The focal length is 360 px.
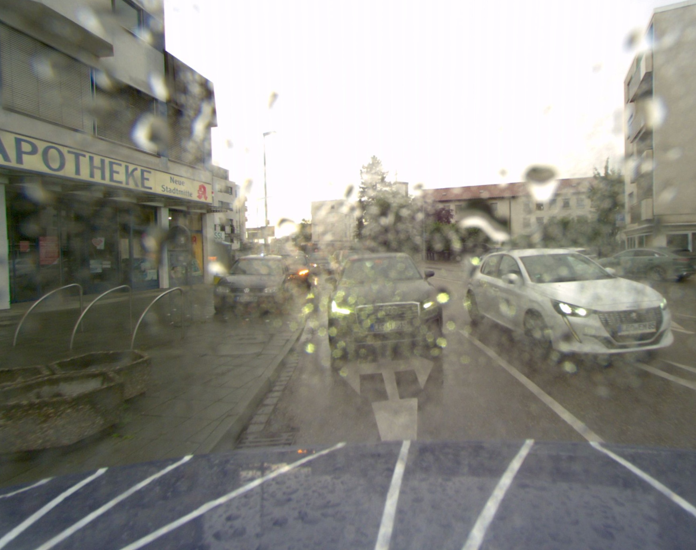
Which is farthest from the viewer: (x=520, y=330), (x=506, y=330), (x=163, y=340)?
(x=163, y=340)

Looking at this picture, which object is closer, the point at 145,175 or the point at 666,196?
the point at 145,175

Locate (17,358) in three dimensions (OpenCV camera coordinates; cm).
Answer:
(-483, 123, 648)

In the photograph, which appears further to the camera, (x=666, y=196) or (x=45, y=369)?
(x=666, y=196)

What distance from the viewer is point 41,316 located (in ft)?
33.5

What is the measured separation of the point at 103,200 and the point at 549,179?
5863 centimetres

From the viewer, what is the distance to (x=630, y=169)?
23.8 meters

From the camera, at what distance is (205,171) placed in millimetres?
16841

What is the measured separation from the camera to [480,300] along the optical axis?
6.48 meters

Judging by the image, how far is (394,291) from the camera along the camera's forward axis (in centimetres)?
591

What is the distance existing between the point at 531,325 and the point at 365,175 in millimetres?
58821

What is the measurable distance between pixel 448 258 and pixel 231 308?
111 feet

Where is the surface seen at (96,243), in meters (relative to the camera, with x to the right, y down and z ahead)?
(-8.08, -1.07, 13.64)

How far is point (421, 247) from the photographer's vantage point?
44.5 meters

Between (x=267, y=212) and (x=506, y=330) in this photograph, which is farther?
(x=267, y=212)

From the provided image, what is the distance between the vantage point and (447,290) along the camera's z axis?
1334 centimetres

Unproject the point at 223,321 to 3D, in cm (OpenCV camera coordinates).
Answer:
(-277, 107, 922)

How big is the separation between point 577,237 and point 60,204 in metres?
37.4

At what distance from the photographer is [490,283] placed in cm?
624

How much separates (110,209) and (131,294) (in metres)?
2.90

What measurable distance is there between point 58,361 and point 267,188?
16.4 meters

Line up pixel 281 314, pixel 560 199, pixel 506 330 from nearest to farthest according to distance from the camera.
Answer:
pixel 506 330 → pixel 281 314 → pixel 560 199

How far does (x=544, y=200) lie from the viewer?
1976 inches
